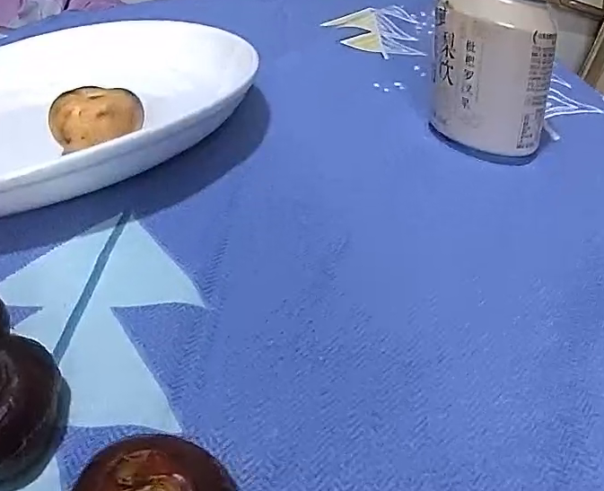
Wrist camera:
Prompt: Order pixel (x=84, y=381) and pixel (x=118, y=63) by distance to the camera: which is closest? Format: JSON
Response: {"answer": "pixel (x=84, y=381)"}

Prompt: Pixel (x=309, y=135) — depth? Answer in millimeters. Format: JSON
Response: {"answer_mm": 293}

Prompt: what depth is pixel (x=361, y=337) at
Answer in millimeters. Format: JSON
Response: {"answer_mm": 175}

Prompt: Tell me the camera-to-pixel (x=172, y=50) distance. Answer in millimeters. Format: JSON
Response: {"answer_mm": 358}

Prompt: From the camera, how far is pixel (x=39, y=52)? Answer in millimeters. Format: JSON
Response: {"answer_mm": 371}

